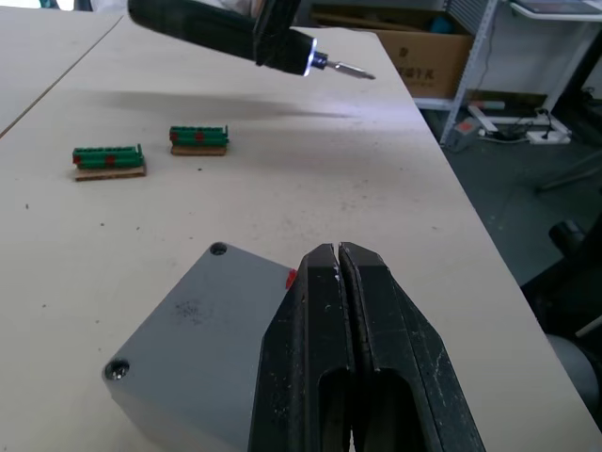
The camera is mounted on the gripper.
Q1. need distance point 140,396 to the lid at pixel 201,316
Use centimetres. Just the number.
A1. 3.3

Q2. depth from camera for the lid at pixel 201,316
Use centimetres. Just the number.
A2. 14.3

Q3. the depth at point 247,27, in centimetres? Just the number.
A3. 32.1

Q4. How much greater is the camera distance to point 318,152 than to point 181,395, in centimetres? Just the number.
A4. 21.6

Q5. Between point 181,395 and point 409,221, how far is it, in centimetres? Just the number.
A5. 20.7

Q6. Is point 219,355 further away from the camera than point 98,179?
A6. nope

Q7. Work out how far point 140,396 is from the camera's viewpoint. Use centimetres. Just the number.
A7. 12.3

